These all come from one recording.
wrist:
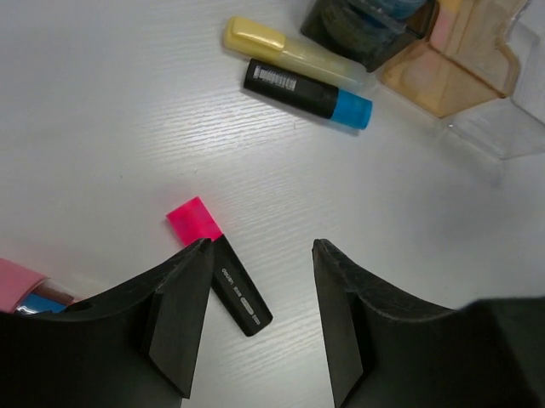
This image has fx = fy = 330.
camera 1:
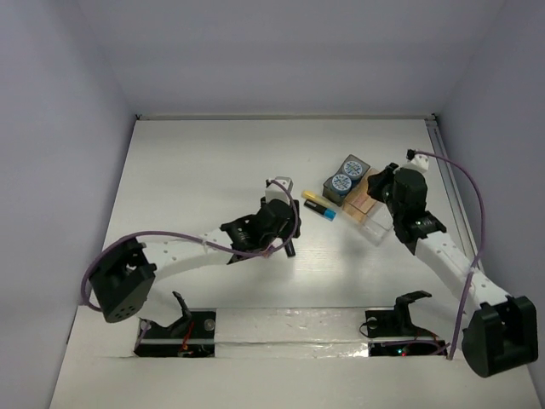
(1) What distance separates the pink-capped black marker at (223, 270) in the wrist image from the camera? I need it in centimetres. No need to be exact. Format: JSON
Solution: {"estimate_cm": 22}
